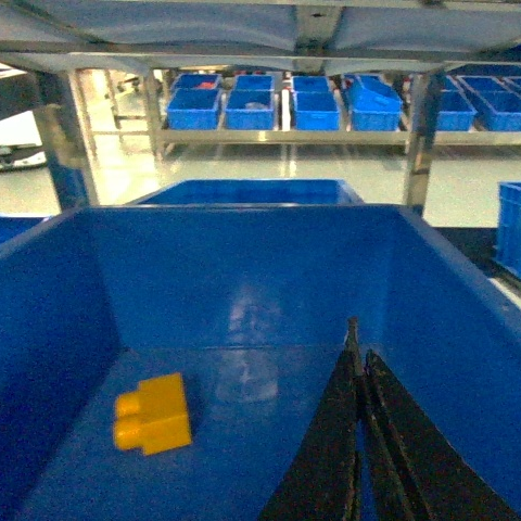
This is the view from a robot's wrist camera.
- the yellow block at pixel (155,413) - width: 0.059 m
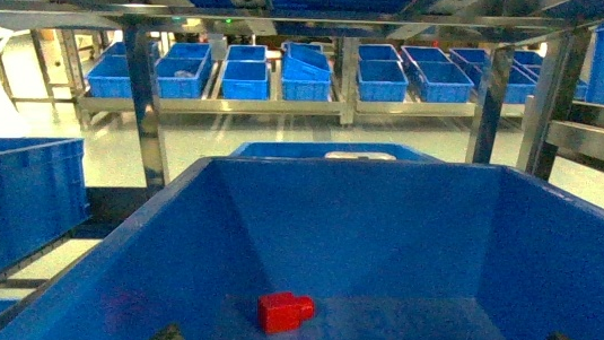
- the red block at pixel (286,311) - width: 0.041 m
